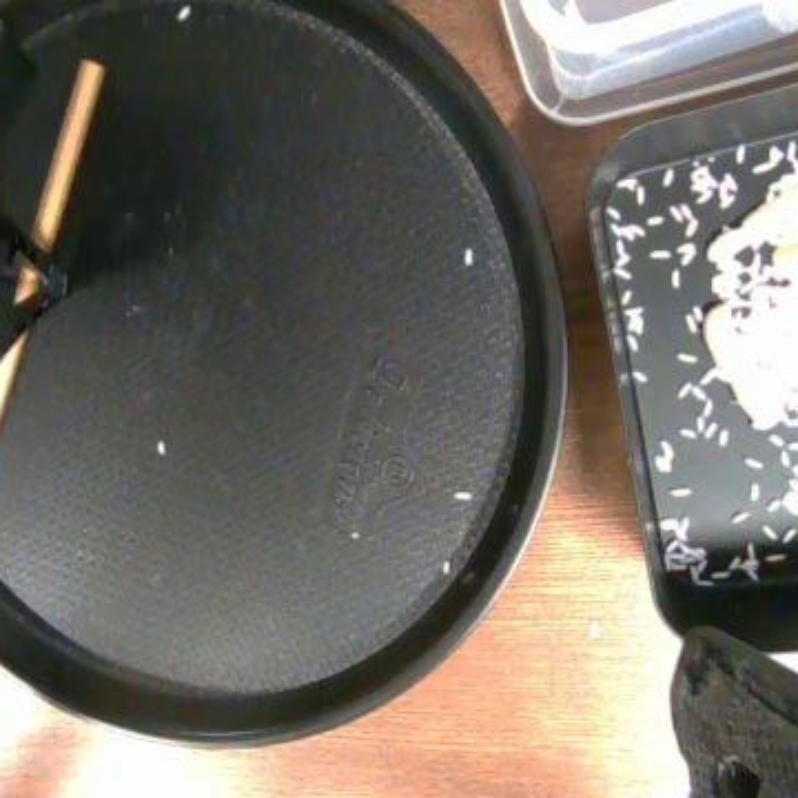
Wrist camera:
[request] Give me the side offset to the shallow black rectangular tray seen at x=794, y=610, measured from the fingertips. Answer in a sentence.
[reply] The left-right offset of the shallow black rectangular tray seen at x=794, y=610 with respect to the end effector is 171 millimetres to the right.
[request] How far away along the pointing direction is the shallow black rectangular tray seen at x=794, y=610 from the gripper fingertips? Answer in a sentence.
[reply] To be level with the shallow black rectangular tray seen at x=794, y=610, the gripper must still advance 137 millimetres.
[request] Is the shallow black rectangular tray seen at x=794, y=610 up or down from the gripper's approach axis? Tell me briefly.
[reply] You'd move down.
